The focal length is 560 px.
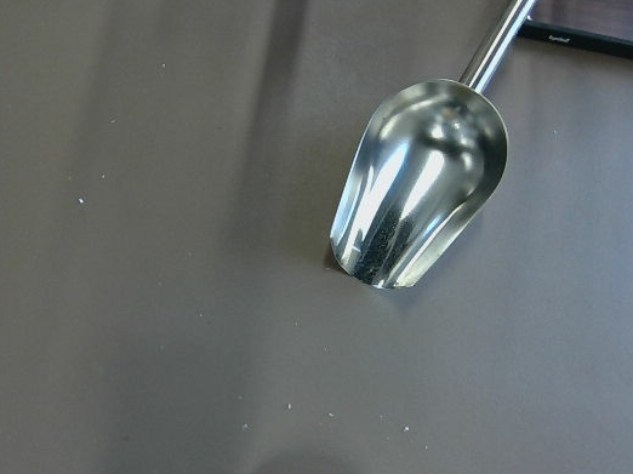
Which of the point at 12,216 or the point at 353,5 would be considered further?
the point at 353,5

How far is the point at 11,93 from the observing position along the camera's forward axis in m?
0.409

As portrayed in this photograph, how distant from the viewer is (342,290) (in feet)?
1.307

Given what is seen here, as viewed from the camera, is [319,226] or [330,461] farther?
[319,226]

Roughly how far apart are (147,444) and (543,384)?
274mm

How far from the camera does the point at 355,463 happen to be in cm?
37.7

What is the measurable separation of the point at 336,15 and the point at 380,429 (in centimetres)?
31.1

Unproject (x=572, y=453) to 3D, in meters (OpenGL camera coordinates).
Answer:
(0.175, -0.149, -0.387)

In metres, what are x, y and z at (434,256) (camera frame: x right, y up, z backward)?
(0.080, -0.013, -0.383)

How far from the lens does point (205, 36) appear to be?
0.428 metres

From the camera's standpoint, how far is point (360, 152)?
383 mm

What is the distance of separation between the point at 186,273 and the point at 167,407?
0.301 feet

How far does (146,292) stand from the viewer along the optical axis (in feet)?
1.276

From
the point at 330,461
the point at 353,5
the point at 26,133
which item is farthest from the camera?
the point at 353,5

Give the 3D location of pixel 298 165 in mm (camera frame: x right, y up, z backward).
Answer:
(-13, 53, -414)

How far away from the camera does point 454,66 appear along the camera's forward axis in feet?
1.432

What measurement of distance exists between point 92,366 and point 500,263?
295 mm

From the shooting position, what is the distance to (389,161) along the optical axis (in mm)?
391

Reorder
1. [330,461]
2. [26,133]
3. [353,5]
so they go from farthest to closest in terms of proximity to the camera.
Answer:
[353,5] → [26,133] → [330,461]

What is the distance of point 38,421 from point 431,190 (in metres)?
0.307

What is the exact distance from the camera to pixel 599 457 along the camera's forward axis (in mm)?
388

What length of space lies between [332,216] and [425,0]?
0.191 m

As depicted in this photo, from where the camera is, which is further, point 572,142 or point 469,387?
point 572,142
